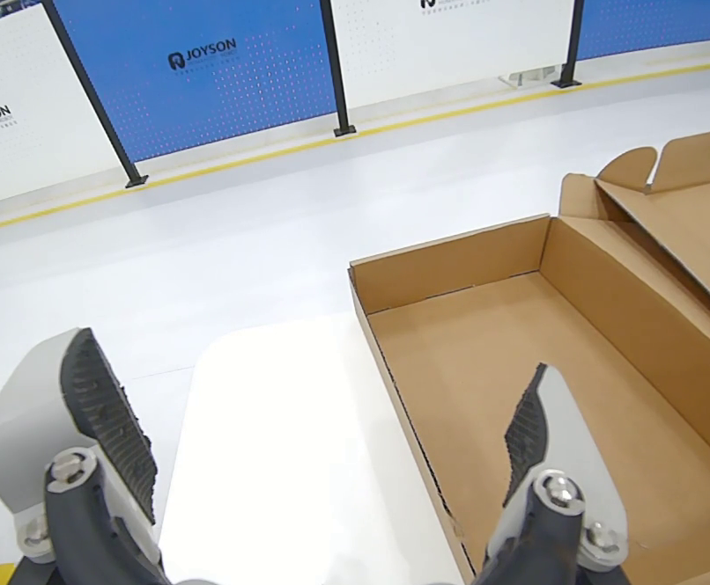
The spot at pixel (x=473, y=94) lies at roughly 280 cm from the camera.
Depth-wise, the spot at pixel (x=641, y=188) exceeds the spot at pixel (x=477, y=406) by 13 cm.
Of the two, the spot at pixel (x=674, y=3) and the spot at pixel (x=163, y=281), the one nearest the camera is the spot at pixel (x=163, y=281).
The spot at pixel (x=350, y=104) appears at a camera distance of 268 cm.
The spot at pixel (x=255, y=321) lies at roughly 147 cm from the camera.
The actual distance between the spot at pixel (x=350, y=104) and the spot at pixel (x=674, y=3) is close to 192 cm.
